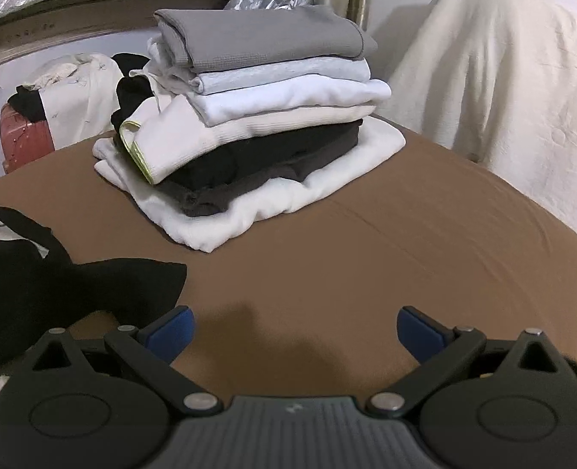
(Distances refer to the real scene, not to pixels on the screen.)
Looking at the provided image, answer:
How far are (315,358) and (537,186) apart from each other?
809 millimetres

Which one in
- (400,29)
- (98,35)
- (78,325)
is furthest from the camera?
(400,29)

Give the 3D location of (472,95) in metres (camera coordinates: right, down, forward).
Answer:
(0.507, -0.394, 0.724)

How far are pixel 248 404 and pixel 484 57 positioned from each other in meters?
0.95

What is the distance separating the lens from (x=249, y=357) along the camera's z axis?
27.4 cm

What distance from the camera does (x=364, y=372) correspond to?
27.6cm

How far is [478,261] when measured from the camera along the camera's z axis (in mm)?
415

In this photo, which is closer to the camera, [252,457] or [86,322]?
[252,457]

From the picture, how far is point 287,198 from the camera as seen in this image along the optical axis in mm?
433

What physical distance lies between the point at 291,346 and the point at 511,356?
0.780 feet

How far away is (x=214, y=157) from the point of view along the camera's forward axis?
349 millimetres

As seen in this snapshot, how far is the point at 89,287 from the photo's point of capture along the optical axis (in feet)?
0.89

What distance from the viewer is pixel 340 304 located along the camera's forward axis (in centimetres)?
33.6

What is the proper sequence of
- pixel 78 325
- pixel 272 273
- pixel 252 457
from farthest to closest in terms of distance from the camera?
pixel 272 273
pixel 78 325
pixel 252 457

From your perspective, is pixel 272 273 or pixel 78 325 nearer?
pixel 78 325

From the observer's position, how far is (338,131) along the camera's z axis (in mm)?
486

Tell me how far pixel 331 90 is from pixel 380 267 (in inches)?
9.58

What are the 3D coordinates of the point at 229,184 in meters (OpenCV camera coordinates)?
(-0.070, -0.061, 0.378)

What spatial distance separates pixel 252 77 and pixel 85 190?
0.30 meters

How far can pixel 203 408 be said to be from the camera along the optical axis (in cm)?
6.0

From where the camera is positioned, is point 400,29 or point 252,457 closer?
point 252,457

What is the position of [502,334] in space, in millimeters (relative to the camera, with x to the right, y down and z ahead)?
(267, 121, 321)

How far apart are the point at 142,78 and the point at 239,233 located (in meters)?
0.25
